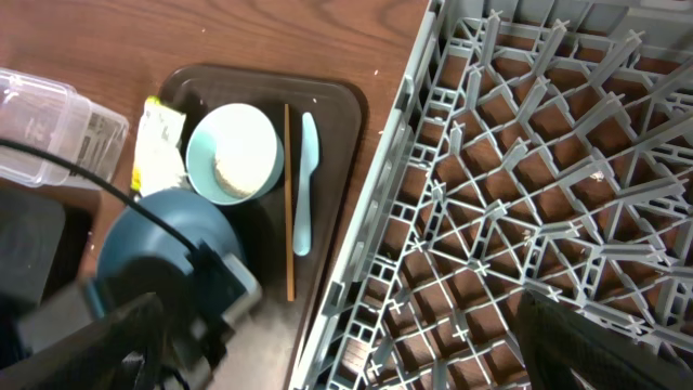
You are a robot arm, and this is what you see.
the light blue utensil seen at (x=309, y=134) side relative to gripper (left/right): Left.
gripper advance to level with the light blue utensil seen at (x=309, y=134): 34.7 centimetres.
